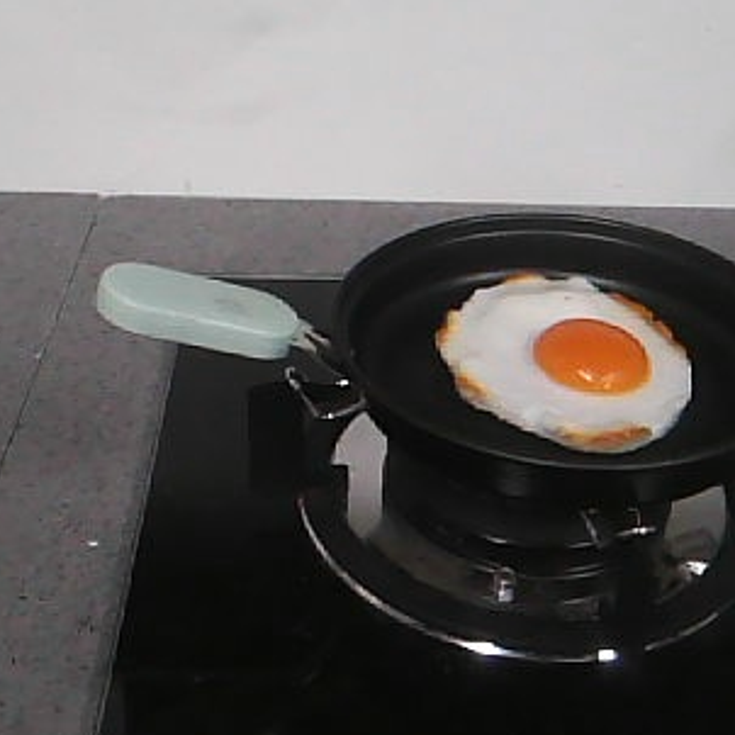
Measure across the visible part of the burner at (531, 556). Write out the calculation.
Actual size ≈ 15.4 cm
Endpoints: (303, 511), (727, 596)
Apparent size = √((727 − 303)² + (596 − 511)²) = 432 px
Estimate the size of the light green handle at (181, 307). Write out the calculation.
Actual size ≈ 6.4 cm
Endpoints: (97, 289), (297, 332)
Apparent size = √((297 − 97)² + (332 − 289)²) = 205 px
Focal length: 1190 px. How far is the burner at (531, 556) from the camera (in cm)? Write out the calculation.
Distance from the camera = focal length × actual size / apparent size = 1190 × 15.4 / 432 = 42.4 cm
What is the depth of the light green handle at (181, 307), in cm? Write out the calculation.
Distance from the camera = focal length × actual size / apparent size = 1190 × 6.4 / 205 = 37.2 cm
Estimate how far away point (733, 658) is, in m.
0.40
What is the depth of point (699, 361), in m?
0.44
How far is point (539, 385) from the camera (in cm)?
40.9
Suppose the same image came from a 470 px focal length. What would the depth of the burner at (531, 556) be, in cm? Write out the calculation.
Distance from the camera = focal length × actual size / apparent size = 470 × 15.4 / 432 = 16.8 cm
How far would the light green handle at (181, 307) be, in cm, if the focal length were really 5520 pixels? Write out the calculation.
Distance from the camera = focal length × actual size / apparent size = 5520 × 6.4 / 205 = 172.3 cm
